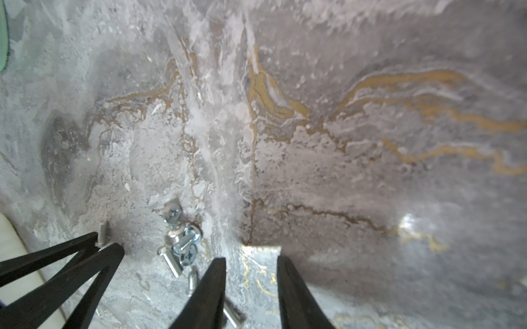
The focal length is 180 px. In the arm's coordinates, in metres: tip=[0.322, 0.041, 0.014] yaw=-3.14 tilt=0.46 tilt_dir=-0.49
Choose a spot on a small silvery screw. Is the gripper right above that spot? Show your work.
Small silvery screw: at (163, 251)
Going straight down, the gripper lands at: (259, 256)
Offset right in the image ≈ -0.069 m
Offset up in the image ≈ -0.015 m (as if seen from straight overhead; perspective puts the point's pixel above the landing spot)
Image right, in the arm's axes = (cos(yaw), sin(yaw)) = (cos(-3.14), sin(-3.14)) = (-1.000, -0.002)
Image up, in the arm's axes = (-sin(yaw), cos(yaw)) = (0.002, -1.000)
Move = offset right × image right + offset up × image up = -0.069 × (-1.000, -0.002) + (-0.015) × (0.002, -1.000) = (0.069, 0.015) m
New position = tip + move = (0.322, 0.041) + (0.069, 0.015) = (0.391, 0.056) m
Distance to move = √(0.069² + 0.015²) = 0.071 m
Lined up (within 0.02 m)? 0.071 ≥ 0.02, so no
